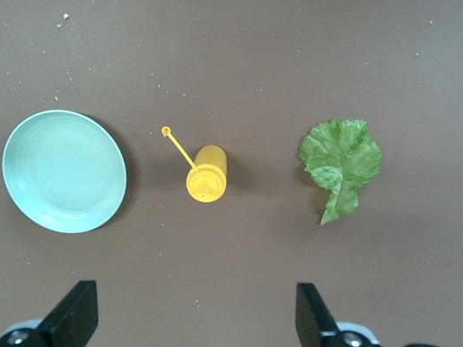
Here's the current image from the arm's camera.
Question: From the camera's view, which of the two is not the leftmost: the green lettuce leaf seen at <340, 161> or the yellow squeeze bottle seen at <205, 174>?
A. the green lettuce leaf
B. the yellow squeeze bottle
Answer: A. the green lettuce leaf

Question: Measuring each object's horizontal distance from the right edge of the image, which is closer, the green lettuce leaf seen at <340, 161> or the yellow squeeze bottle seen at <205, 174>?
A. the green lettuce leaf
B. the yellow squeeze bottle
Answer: A. the green lettuce leaf

